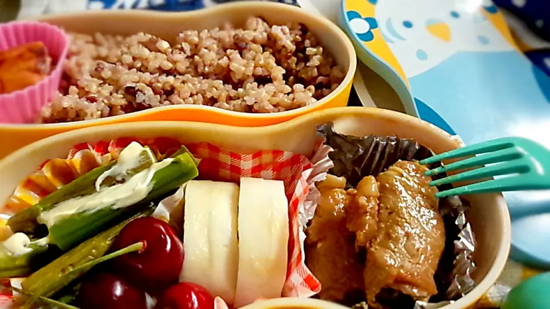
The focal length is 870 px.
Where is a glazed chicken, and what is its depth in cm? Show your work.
Location: (333, 244)
Opposite edges: (329, 175), (337, 301)
Apparent span = √((337 − 329)² + (301 − 175)²) = 126 px
Real span ≈ 4.0 cm
Distance = focal length × real span ÷ apparent span = 870 × 4.0 ÷ 126 = 27.6 cm
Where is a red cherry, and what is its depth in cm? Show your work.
Location: (152, 254)
Opposite edges: (129, 222), (171, 284)
Apparent span = √((171 − 129)² + (284 − 222)²) = 75 px
Real span ≈ 2.3 cm
Distance = focal length × real span ÷ apparent span = 870 × 2.3 ÷ 75 = 26.7 cm
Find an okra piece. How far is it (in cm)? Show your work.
Location: (111, 214)
Opposite edges: (50, 242), (196, 165)
Apparent span = √((196 − 50)² + (242 − 165)²) = 165 px
Real span ≈ 5.2 cm
Distance = focal length × real span ÷ apparent span = 870 × 5.2 ÷ 165 = 27.4 cm
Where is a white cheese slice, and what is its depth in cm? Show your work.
Location: (211, 236)
Opposite edges: (208, 180), (214, 296)
Apparent span = √((214 − 208)² + (296 − 180)²) = 116 px
Real span ≈ 3.6 cm
Distance = focal length × real span ÷ apparent span = 870 × 3.6 ÷ 116 = 27.0 cm
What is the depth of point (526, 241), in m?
0.299
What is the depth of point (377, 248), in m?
0.262
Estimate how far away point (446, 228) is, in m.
0.279
